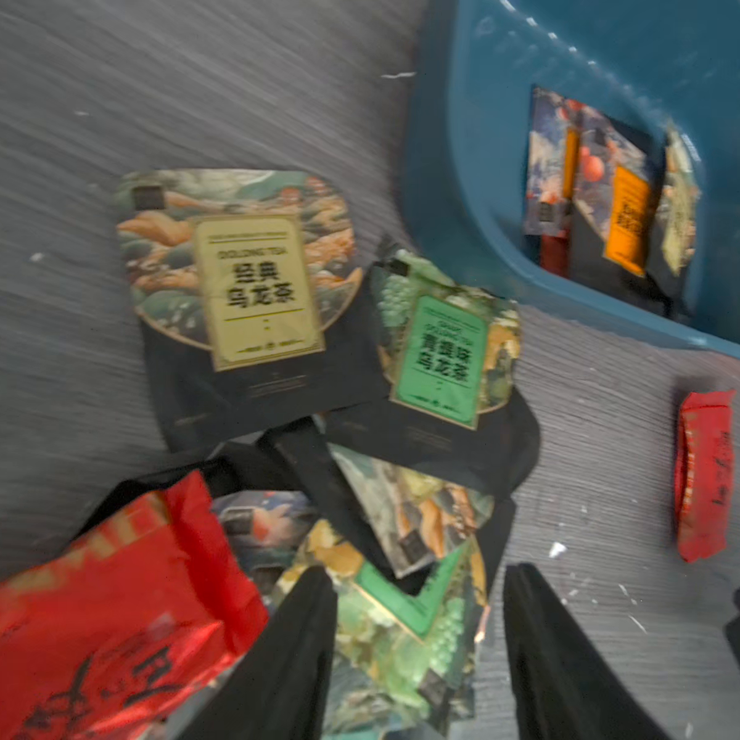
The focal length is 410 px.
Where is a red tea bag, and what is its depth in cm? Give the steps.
Location: (703, 471)
Edge pixels: (703, 557), (704, 393)
Span in the image = sqrt((704 - 703)^2 + (557 - 393)^2) = 164 px
Actual span ≈ 10.4 cm
Distance = focal length * actual span / span in the image = 410 * 10.4 / 164 = 26.0 cm
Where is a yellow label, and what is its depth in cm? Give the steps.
Location: (255, 283)
Edge pixels: (242, 215), (270, 360)
Span in the image = sqrt((270 - 242)^2 + (360 - 215)^2) = 148 px
Actual span ≈ 5.1 cm
Distance = focal length * actual span / span in the image = 410 * 5.1 / 148 = 14.1 cm
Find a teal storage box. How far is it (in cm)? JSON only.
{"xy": [691, 63], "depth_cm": 23.3}
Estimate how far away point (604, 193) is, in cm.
21.2
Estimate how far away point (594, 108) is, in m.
0.24
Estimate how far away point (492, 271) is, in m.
0.15
